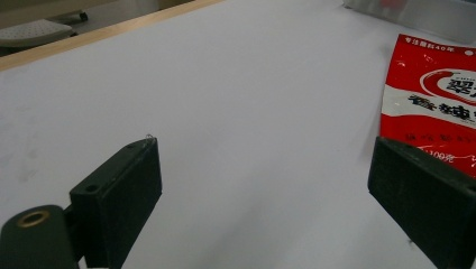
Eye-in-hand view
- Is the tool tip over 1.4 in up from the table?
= yep
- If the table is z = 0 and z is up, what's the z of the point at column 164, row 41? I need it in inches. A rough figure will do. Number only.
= 0
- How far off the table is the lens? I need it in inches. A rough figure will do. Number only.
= 6
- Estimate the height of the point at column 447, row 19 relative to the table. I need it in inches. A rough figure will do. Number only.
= 1
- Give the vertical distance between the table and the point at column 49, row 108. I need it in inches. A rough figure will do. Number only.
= 0
